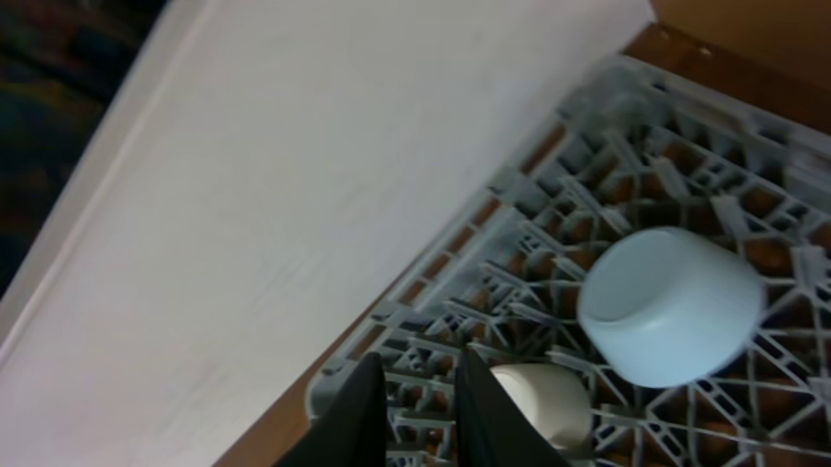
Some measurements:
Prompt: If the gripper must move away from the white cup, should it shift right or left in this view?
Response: left

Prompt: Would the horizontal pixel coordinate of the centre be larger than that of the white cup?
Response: no

